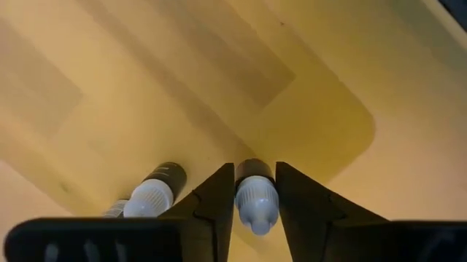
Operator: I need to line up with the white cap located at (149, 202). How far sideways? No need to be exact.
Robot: 45 millimeters left
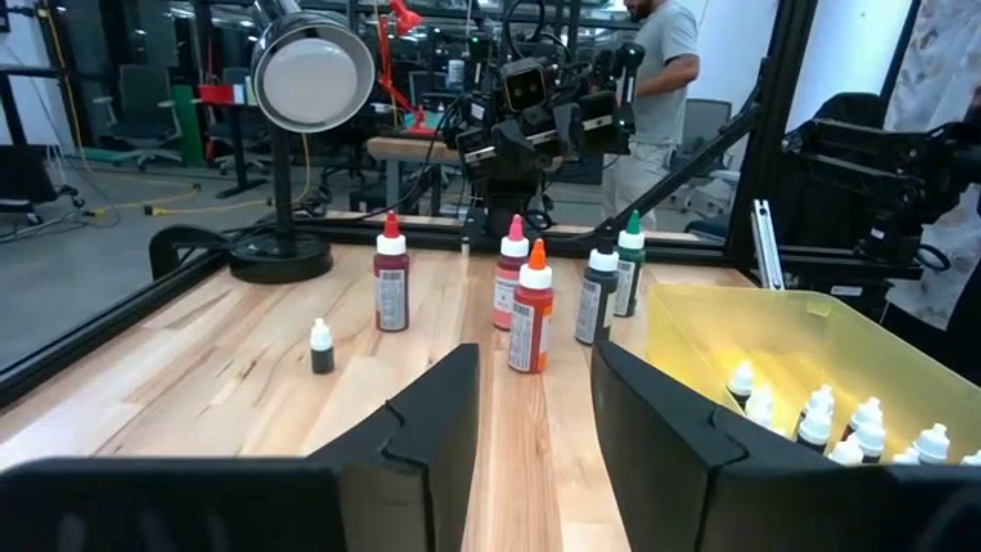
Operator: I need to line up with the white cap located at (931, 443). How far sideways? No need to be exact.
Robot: 239 millimeters right
